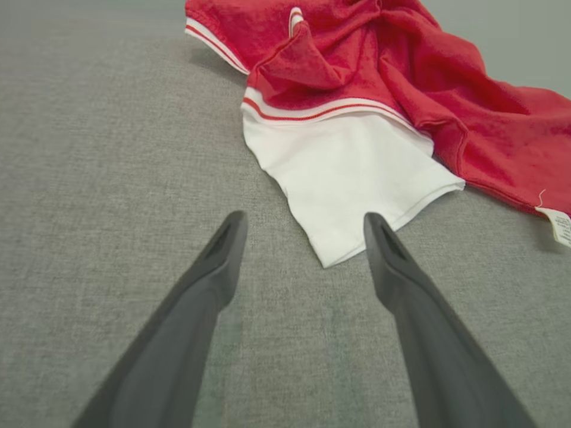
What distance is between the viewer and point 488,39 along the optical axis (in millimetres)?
616

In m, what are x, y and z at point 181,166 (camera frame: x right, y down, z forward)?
(-0.060, -0.028, 0.169)

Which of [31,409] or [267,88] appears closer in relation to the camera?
[31,409]

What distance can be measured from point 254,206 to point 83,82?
157mm

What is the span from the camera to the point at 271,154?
18.6cm

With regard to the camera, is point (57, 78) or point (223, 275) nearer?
point (223, 275)

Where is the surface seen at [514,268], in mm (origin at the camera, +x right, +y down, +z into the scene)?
(145, 35, 174)

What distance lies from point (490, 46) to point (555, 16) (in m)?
0.148

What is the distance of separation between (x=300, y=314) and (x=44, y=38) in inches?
11.59

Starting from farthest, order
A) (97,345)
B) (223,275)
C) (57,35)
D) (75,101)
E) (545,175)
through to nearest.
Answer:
(57,35)
(545,175)
(75,101)
(97,345)
(223,275)

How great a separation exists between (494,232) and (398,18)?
7.40 inches

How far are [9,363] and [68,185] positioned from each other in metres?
0.082

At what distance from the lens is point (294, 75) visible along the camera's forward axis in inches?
7.32

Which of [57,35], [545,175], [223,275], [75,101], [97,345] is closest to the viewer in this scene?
[223,275]

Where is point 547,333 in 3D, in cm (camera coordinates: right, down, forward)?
(14.9, 6.8, 15.5)

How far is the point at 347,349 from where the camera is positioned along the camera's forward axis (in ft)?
0.429

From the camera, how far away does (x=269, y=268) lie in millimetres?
144

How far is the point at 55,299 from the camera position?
12.0 cm

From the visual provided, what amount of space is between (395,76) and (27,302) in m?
0.263

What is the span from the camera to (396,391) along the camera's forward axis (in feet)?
0.411

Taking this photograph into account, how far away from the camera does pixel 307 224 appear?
160 mm

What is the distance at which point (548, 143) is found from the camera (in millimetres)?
226
